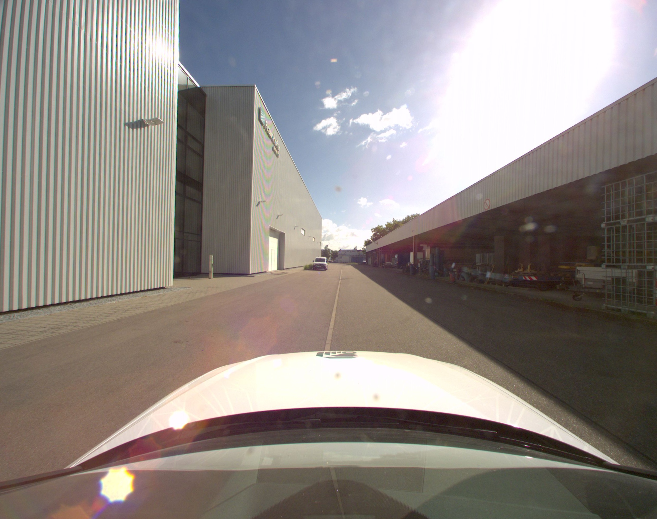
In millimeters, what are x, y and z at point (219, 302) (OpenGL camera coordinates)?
(-3643, -1404, -7917)

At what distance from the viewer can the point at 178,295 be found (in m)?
8.71

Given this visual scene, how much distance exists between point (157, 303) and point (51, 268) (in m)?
2.34

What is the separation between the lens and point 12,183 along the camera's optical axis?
519cm

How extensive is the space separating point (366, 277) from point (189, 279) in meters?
13.1

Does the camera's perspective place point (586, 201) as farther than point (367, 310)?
Yes

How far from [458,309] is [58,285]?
1058 centimetres

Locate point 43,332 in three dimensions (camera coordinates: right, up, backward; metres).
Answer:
(-5.11, -1.31, -4.34)

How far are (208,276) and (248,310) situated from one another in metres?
12.9

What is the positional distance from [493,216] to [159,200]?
2320 cm

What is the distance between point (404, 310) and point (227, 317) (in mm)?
4829

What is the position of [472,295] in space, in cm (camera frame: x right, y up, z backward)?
(571, -151, -1009)

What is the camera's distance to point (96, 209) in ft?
23.0

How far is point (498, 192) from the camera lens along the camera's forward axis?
11589mm

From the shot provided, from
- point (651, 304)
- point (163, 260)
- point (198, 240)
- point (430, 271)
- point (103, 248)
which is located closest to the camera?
point (651, 304)

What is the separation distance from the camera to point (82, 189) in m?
6.60

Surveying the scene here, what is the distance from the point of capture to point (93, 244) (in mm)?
6893

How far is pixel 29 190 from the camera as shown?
5.47m

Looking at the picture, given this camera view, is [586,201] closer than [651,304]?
No

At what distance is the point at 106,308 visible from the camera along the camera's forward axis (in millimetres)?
6372

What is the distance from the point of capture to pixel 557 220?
66.1 ft

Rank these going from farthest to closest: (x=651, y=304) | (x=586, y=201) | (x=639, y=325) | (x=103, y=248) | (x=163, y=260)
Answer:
(x=586, y=201) → (x=163, y=260) → (x=103, y=248) → (x=651, y=304) → (x=639, y=325)

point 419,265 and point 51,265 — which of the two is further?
point 419,265
